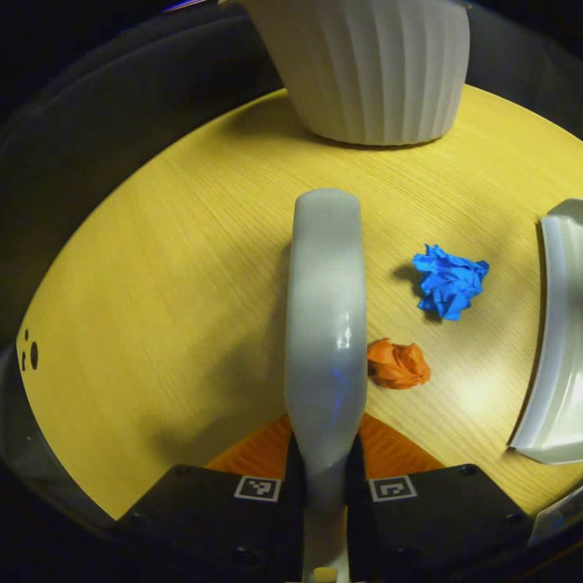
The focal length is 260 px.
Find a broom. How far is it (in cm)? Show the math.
Pixel: (325, 325)
Edges: (284, 385), (366, 385)
Size in pixels = 366 − 284 = 82 px
Real size ≈ 3.4 cm
Distance from the camera = focal length × real size ÷ size in pixels = 260 × 3.4 ÷ 82 = 10.8 cm
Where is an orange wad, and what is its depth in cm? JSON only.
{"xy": [398, 363], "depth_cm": 12.7}
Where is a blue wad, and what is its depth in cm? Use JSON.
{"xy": [449, 281], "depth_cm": 13.3}
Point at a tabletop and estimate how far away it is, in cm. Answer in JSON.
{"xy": [166, 308], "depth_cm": 17.5}
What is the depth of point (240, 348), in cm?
15.7
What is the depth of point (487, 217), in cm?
15.5
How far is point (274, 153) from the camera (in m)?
0.208
